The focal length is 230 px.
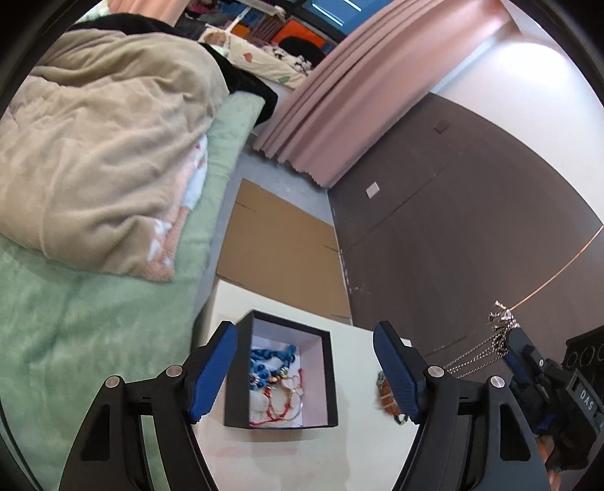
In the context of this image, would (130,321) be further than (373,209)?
No

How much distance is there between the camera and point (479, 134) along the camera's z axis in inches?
30.97

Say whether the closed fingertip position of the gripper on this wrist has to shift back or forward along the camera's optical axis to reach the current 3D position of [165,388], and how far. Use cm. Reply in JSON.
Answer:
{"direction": "back", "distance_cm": 7.0}

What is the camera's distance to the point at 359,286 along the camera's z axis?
118.0 cm

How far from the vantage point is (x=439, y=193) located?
935 mm

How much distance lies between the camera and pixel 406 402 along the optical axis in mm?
67

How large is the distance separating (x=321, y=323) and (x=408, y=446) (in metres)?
0.30

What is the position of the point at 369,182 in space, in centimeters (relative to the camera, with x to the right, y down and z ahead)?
(43.1, -52.8, 142.4)

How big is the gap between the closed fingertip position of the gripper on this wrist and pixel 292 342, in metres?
0.16

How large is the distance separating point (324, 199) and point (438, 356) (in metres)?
1.37

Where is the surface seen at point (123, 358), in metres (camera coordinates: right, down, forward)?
(-0.173, 0.092, 0.158)

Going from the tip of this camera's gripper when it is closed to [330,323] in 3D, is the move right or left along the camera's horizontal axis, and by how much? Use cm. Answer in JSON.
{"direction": "right", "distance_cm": 4.3}

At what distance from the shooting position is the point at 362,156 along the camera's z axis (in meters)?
1.60

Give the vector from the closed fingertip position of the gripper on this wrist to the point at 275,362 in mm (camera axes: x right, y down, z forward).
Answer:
(-34, 84, 128)

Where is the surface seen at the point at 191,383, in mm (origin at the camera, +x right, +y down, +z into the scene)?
(-39, 42, 65)

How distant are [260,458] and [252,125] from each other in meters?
0.86

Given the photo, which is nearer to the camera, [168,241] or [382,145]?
[168,241]

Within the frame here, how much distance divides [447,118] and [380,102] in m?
0.45

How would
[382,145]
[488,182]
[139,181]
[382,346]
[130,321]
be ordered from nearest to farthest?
[382,346]
[130,321]
[139,181]
[488,182]
[382,145]

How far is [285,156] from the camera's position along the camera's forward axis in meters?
1.48

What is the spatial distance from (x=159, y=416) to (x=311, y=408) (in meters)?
0.23

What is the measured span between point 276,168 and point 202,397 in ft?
5.42

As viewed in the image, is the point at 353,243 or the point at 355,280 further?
the point at 353,243

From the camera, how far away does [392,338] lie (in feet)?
0.30

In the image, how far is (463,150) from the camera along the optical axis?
0.86 m

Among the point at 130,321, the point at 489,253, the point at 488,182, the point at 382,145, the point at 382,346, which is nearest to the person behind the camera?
the point at 382,346

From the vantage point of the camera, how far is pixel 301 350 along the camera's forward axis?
29.0 centimetres
